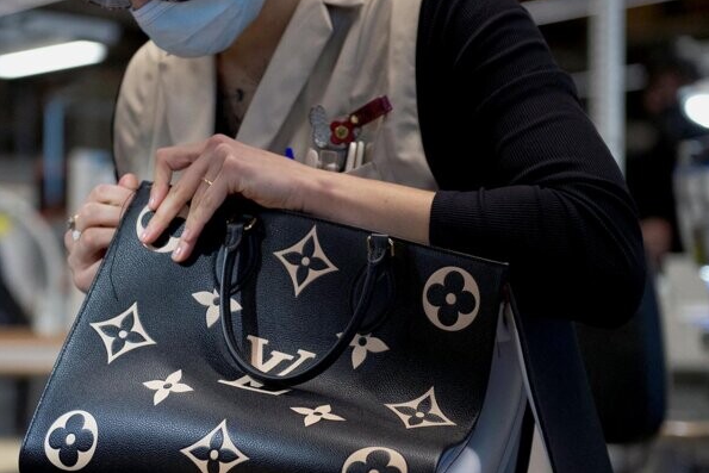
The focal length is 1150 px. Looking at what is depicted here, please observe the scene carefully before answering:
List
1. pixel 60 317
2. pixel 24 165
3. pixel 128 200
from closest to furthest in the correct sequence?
pixel 128 200 → pixel 60 317 → pixel 24 165

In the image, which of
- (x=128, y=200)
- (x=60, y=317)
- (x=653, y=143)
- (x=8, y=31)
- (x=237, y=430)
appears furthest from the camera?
(x=8, y=31)

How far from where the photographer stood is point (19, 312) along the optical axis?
6378 millimetres

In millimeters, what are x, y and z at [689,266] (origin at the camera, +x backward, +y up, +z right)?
(-2774, -72, 806)

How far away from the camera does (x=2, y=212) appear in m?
6.72

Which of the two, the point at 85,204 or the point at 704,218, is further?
the point at 704,218

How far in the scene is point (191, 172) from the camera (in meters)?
0.97

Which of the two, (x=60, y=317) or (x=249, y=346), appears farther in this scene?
(x=60, y=317)

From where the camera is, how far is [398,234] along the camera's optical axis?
0.96m

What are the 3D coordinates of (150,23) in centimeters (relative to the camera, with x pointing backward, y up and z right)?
(-116, 21, -21)

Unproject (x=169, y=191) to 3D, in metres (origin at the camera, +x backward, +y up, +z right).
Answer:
(-1.00, 0.04, -0.16)

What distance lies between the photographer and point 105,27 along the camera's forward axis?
9.59 m

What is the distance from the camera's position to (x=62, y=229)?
7279 mm

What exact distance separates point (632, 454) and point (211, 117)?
1272mm

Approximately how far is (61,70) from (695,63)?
964cm

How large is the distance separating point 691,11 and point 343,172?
32.1 feet

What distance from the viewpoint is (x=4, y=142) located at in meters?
12.9

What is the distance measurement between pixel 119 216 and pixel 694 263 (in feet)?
5.99

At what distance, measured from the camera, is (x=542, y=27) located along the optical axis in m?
10.7

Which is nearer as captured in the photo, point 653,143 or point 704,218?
point 704,218

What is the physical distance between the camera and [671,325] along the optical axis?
272 cm

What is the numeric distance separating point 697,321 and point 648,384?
0.85 metres

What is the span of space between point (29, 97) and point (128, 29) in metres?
2.02
